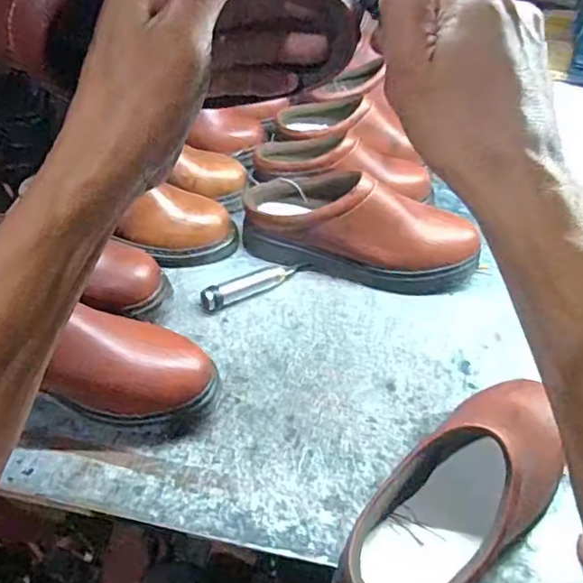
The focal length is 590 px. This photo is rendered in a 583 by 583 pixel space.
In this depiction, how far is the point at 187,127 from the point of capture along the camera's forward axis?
0.255 m

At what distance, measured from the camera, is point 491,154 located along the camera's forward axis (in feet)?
0.819

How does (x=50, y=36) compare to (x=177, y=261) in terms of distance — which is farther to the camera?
(x=177, y=261)

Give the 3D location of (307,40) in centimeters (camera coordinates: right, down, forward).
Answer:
(0.8, -12.5, 29.2)

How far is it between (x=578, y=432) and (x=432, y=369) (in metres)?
0.386

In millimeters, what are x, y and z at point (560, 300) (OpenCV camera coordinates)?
(111, 4, 252)

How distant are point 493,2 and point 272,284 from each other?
0.492 meters

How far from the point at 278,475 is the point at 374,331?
21.4cm

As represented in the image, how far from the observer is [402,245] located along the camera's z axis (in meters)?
0.699

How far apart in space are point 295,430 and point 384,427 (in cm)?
8.9

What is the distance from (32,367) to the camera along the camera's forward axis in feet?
0.909

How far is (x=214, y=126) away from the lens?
2.804ft

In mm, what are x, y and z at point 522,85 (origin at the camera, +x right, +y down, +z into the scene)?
(95, -86, 250)

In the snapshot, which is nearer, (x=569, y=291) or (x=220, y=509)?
(x=569, y=291)

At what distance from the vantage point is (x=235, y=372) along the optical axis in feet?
2.050

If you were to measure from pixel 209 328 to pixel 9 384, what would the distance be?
1.293 feet

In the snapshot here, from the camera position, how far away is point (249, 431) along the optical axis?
57.4 cm

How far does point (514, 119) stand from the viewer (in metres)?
0.247

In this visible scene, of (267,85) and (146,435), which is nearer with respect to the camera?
(267,85)

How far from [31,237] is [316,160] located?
589 millimetres

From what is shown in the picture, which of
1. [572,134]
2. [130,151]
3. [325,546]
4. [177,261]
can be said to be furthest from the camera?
[572,134]

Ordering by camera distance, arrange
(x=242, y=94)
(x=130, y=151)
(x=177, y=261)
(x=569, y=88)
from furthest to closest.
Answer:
(x=569, y=88) > (x=177, y=261) > (x=242, y=94) > (x=130, y=151)

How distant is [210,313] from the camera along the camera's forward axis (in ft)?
2.233
